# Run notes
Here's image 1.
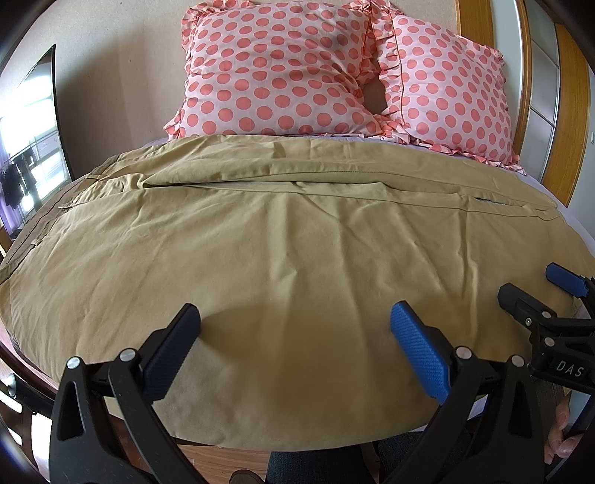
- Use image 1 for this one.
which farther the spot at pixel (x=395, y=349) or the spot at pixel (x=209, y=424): spot at pixel (x=395, y=349)
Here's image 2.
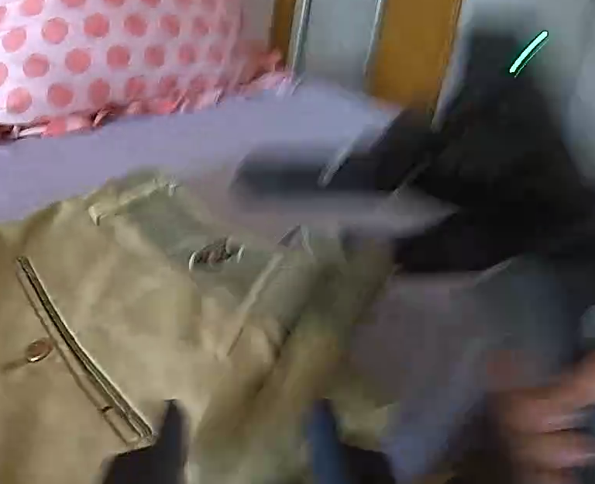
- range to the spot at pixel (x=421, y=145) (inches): 5.7
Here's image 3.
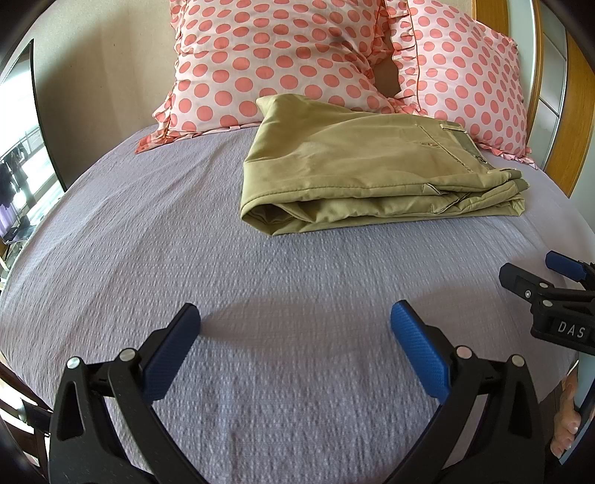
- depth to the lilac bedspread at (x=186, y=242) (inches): 5.9
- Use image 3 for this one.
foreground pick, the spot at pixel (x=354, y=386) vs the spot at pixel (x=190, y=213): spot at pixel (x=354, y=386)
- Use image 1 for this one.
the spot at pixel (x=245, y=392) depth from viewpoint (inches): 3.2
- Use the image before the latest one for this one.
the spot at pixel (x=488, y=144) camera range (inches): 5.6
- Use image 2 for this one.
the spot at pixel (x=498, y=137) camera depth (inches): 5.7
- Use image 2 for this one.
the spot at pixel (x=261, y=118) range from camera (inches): 21.3
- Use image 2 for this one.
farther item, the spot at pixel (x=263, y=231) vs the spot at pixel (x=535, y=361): spot at pixel (x=263, y=231)
